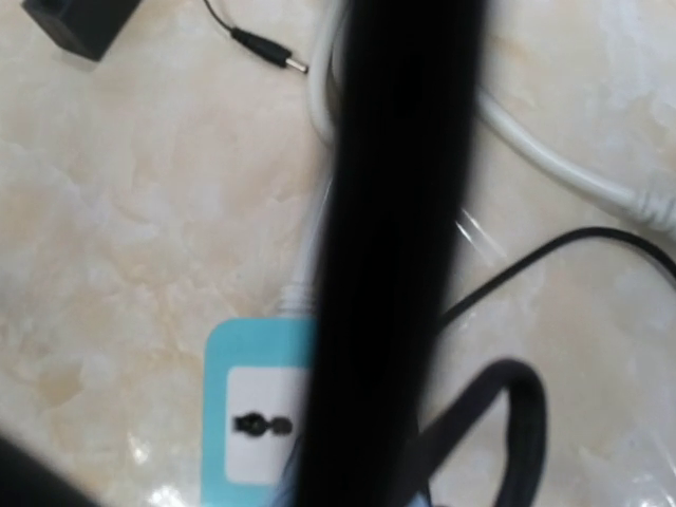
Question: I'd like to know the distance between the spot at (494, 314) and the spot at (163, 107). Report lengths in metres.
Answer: 0.150 metres

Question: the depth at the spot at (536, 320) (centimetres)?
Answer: 18.0 centimetres

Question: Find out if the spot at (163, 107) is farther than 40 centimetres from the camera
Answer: nope

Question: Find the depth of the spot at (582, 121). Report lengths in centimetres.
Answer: 19.5 centimetres

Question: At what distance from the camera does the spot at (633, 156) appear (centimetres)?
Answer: 19.1 centimetres

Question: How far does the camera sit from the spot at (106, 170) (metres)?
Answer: 0.203 metres

